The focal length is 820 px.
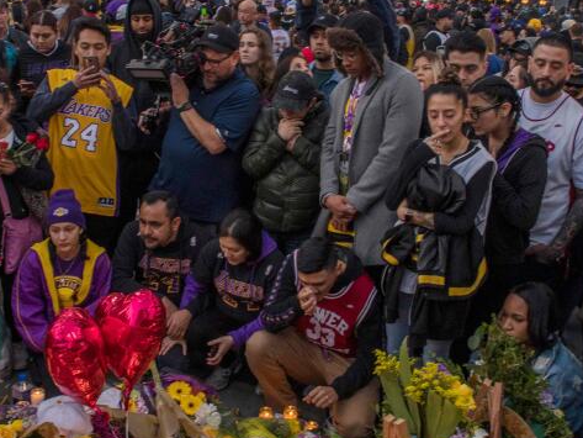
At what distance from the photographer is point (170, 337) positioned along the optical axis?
479 centimetres

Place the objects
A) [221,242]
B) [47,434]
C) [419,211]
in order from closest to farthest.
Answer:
1. [47,434]
2. [419,211]
3. [221,242]

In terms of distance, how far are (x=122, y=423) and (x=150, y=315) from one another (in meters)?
0.51

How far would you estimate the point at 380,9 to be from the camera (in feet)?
17.3

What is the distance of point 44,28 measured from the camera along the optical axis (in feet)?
19.7

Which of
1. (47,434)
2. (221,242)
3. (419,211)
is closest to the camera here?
(47,434)

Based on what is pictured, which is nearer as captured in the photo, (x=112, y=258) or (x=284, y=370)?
(x=284, y=370)

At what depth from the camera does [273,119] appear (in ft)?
16.5

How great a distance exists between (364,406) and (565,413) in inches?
38.4

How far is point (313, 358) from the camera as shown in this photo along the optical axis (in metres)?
4.54

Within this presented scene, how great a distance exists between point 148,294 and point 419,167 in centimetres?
177

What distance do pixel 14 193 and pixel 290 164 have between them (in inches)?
66.4

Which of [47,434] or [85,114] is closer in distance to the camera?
[47,434]

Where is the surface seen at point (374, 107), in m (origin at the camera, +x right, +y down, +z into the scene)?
(0.45, -0.61, 4.49)

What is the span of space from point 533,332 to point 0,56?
405 centimetres

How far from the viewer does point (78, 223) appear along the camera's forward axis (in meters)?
4.47

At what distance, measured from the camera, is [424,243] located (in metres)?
3.98

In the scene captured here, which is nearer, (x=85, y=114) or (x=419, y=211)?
(x=419, y=211)

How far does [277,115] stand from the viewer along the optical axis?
4.99 metres

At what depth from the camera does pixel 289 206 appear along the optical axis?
5.00m

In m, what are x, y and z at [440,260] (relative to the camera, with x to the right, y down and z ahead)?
(0.71, 0.20, 3.95)

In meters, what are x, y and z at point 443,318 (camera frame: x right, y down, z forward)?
(0.74, 0.49, 4.09)

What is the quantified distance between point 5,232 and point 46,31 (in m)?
1.80
